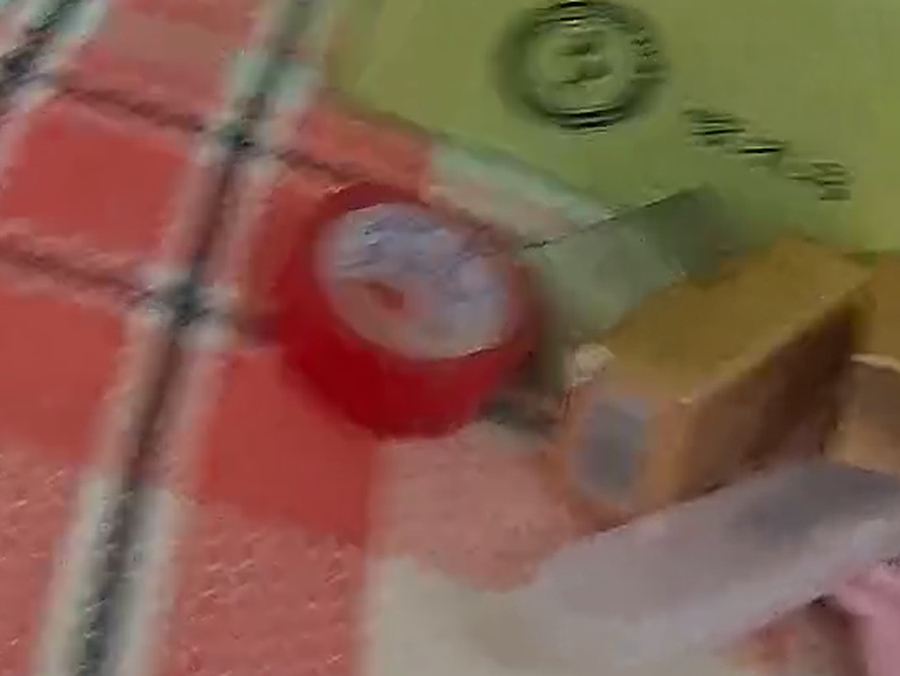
Is the 0.03 m finger gap too small to fit the red tape roll? -> yes
Which way across the photo must the lime green open box at 777,33 be dragged so that it reaches the red tape roll? Answer right or left. -> left
With the lime green open box at 777,33 as the reference, is the red tape roll down or up on screen? -> down
